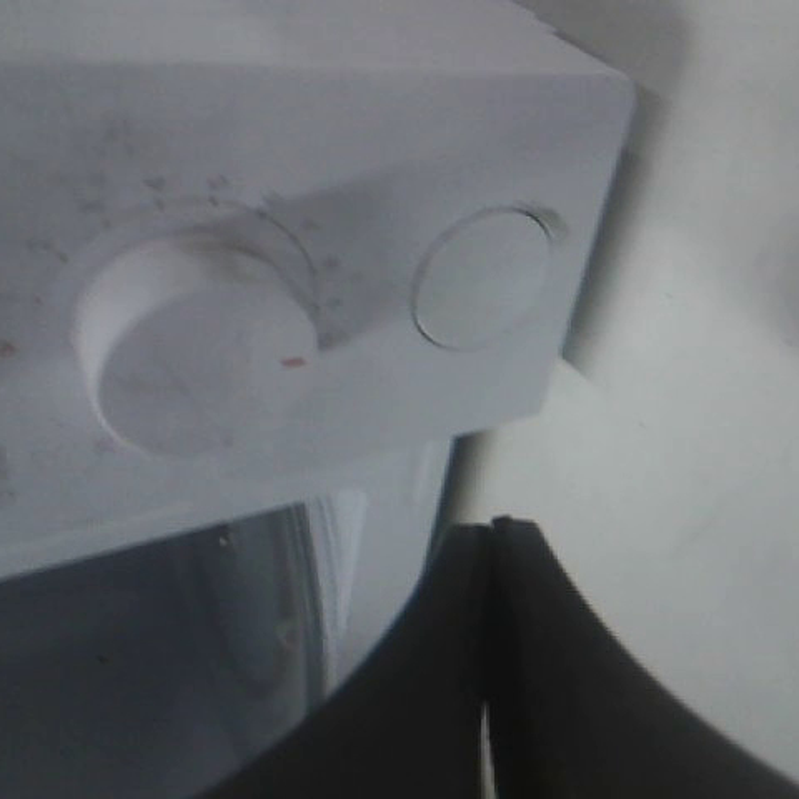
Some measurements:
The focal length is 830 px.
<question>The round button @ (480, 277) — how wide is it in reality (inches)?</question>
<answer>1.4 in.</answer>
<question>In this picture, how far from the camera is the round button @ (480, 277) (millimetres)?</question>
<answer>180 mm.</answer>
